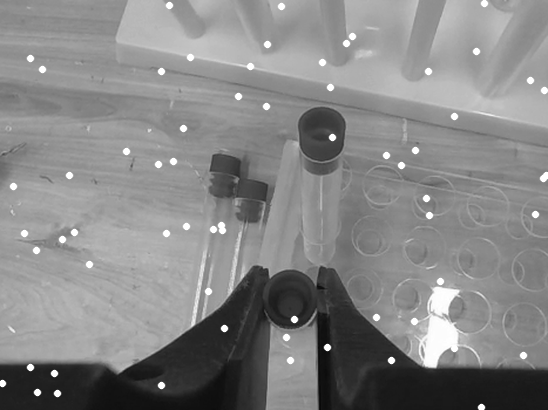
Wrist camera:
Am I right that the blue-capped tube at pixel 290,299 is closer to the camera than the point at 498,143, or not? Yes.
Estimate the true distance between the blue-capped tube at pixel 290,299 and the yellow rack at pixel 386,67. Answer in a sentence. The distance is about 125 mm.
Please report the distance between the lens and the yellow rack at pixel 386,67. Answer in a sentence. Its depth is about 207 mm.
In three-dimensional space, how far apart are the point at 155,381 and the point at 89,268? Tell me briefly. Roughly 170 mm in a straight line.
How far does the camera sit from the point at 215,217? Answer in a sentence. It's roughly 221 mm from the lens.
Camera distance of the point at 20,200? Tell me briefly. 239 mm, roughly.
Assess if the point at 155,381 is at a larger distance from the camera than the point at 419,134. No.
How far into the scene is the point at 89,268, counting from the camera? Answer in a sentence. It's about 228 mm away.
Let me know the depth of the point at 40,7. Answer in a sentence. It's about 256 mm away.
